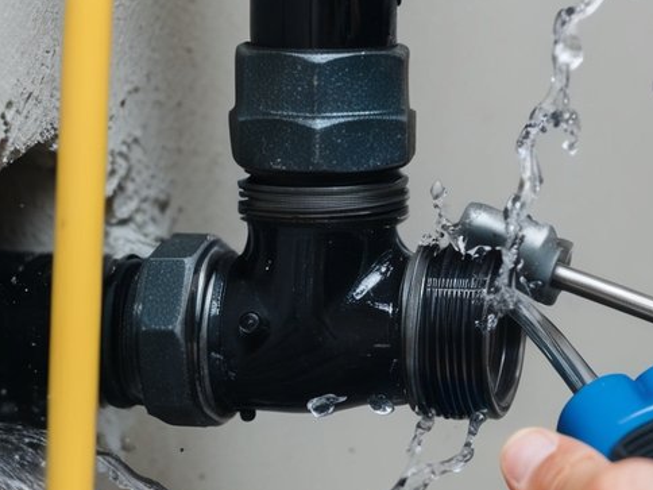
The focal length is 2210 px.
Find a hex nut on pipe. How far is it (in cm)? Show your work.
Position in the image: (178, 328)
Opposite edges: (173, 424), (181, 234)
Apparent size = √((181 - 173)² + (424 - 234)²) = 190 px
Real size ≈ 5.8 cm
Distance = focal length × real size / apparent size = 2210 × 5.8 / 190 = 67.5 cm
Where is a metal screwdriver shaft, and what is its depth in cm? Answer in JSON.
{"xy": [644, 307], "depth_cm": 66.6}
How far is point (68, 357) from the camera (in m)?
0.63
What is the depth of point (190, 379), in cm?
68.0
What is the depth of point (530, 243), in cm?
66.5
